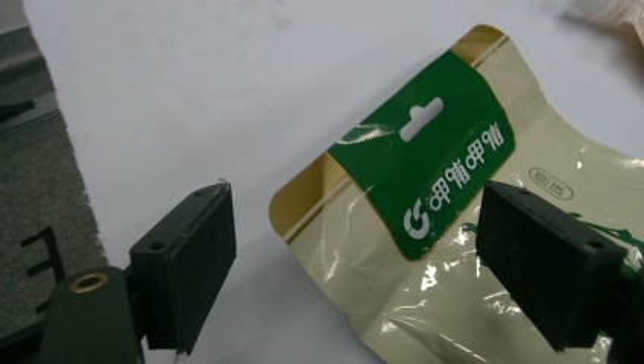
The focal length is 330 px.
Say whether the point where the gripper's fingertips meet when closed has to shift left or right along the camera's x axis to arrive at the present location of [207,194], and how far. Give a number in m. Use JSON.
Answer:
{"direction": "left", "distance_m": 0.039}

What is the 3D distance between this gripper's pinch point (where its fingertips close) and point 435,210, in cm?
3.0

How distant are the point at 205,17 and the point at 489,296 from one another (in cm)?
20.0

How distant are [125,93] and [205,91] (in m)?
0.040

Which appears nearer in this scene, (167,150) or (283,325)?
(283,325)

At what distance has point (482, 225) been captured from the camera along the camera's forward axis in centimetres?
9.3

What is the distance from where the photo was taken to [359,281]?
3.94 inches

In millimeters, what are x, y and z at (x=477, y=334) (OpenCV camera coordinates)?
(49, 49, 104)

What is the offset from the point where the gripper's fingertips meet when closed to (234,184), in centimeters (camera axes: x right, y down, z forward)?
(-4.6, -0.6, 2.2)

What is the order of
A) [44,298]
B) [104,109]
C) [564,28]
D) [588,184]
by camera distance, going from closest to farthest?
[588,184] < [104,109] < [564,28] < [44,298]

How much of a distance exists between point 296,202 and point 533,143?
0.112 metres

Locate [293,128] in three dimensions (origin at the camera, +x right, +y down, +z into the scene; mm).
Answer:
(-13, -24, 149)

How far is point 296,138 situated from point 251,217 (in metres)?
0.041

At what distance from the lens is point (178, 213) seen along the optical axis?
0.076m

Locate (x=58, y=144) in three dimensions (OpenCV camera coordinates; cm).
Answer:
(-78.4, -11.0, 97.1)

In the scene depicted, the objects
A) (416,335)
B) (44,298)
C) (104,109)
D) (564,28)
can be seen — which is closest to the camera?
(416,335)

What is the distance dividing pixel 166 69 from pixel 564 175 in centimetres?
19.2

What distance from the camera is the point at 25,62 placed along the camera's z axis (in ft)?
3.564

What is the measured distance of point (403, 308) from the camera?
0.109 meters

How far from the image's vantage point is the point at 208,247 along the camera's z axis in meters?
0.077

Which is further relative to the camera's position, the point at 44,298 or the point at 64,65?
the point at 44,298

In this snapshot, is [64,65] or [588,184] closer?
[588,184]

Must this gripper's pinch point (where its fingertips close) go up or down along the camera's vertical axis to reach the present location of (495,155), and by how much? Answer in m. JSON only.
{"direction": "up", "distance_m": 0.018}

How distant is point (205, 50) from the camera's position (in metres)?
0.176

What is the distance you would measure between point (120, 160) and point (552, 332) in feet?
0.523

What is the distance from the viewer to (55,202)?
882 mm

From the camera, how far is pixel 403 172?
0.110m
